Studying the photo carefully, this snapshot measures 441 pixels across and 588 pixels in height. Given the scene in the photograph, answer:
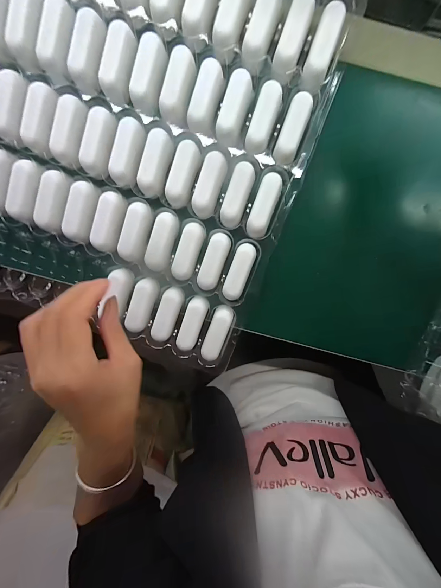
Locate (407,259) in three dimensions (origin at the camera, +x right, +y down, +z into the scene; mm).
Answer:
(260, -47, 341)

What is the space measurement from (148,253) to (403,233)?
341 millimetres

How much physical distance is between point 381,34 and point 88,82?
12.99 inches

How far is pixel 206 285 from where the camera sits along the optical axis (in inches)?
10.68

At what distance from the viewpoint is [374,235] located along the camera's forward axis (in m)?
0.364

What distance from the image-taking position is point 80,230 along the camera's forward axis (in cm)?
26.7

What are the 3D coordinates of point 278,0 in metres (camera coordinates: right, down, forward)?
(0.053, -0.264, 0.234)

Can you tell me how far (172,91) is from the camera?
0.248m

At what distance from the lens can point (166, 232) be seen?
268 millimetres

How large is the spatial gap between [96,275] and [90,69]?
0.665 feet

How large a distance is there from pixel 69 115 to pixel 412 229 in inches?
16.79

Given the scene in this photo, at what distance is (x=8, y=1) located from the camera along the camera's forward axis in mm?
245

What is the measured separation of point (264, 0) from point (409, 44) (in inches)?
7.36

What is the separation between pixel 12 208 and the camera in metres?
0.265

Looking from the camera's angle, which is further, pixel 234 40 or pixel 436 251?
pixel 436 251

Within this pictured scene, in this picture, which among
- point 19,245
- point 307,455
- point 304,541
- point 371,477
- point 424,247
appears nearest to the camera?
point 304,541

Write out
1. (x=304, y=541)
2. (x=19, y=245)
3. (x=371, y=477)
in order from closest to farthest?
(x=304, y=541)
(x=371, y=477)
(x=19, y=245)

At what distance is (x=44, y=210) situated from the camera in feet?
0.866

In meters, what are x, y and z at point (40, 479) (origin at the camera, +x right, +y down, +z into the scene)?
(-0.409, 0.425, 0.546)

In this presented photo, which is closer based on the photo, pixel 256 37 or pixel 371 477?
pixel 371 477

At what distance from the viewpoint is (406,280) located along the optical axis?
0.342 m

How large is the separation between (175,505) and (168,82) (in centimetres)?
43.2
